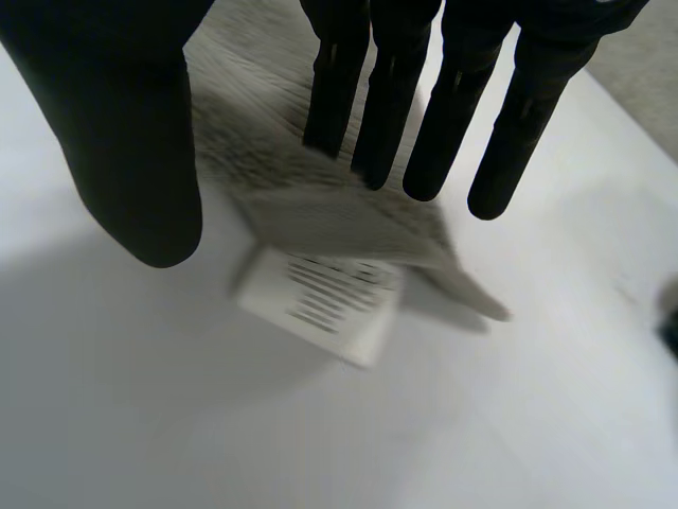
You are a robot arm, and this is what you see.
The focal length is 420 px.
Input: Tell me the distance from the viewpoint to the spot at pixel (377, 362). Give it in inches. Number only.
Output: 5.8
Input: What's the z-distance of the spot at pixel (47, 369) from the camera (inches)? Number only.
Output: 4.3
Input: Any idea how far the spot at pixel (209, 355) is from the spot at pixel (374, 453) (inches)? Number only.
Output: 2.4
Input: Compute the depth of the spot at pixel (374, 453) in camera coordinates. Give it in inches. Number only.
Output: 5.2
